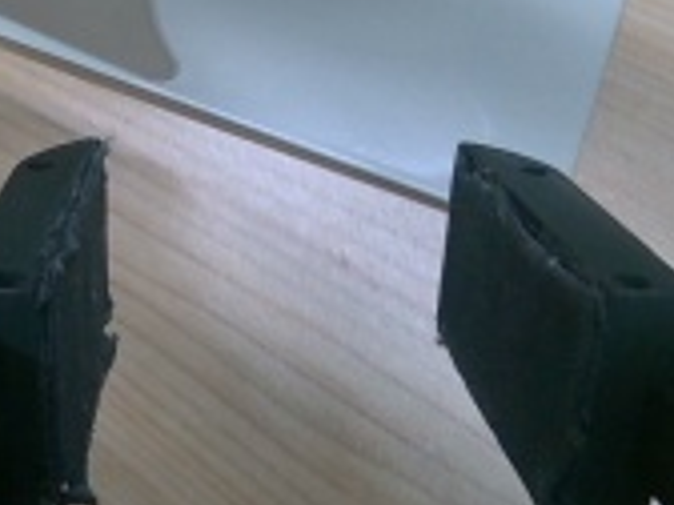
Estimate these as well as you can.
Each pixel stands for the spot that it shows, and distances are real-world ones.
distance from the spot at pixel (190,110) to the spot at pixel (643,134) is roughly 8 centimeters
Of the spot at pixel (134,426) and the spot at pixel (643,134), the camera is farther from the spot at pixel (643,134).
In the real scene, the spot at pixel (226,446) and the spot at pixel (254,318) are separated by 2 centimeters, point to point.
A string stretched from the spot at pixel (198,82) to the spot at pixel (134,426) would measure 7 centimeters.
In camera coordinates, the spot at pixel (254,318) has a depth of 15 centimeters.
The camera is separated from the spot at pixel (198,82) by 16 centimeters.
